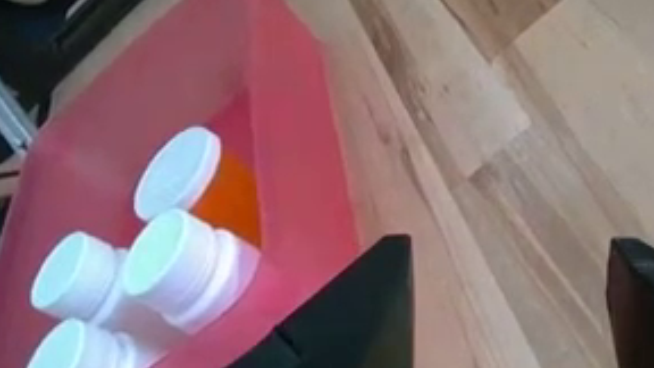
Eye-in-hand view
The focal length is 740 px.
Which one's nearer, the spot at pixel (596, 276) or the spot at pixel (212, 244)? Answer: The spot at pixel (596, 276)
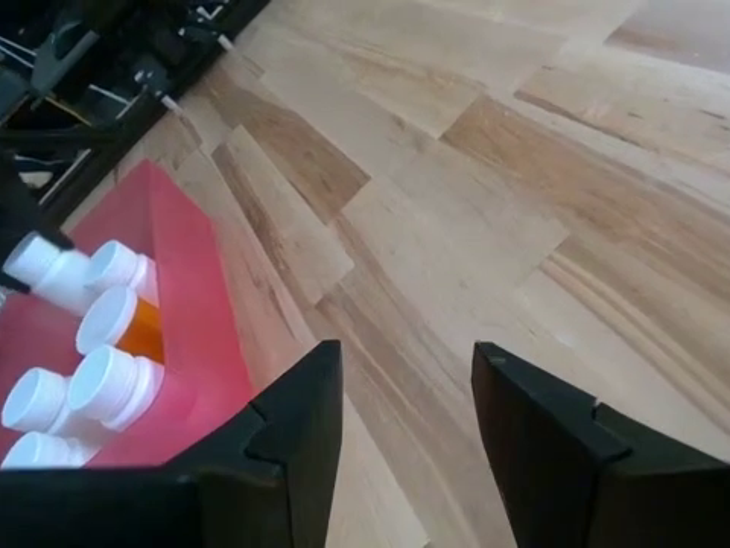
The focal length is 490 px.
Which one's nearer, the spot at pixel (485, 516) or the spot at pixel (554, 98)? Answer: The spot at pixel (485, 516)
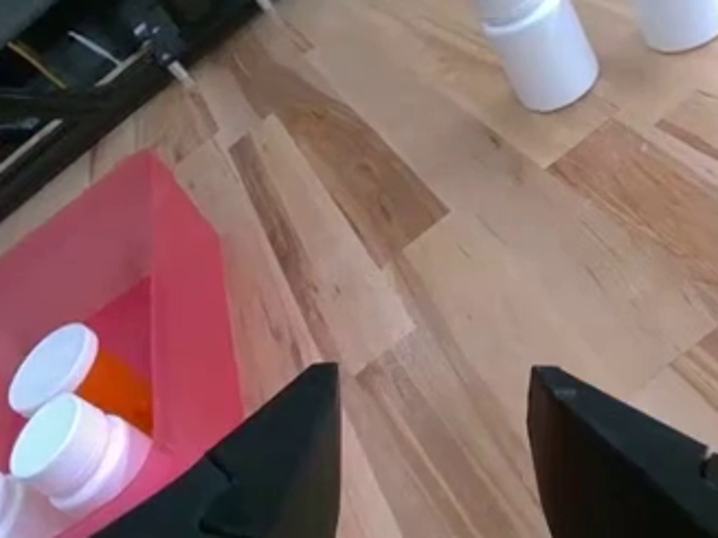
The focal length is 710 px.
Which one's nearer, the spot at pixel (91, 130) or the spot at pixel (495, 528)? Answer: The spot at pixel (495, 528)
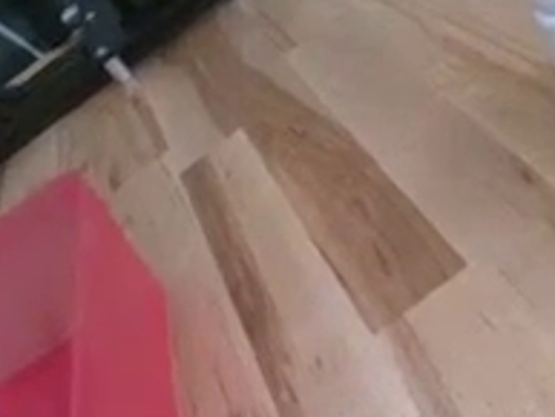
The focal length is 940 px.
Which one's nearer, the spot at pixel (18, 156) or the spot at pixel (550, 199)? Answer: The spot at pixel (550, 199)
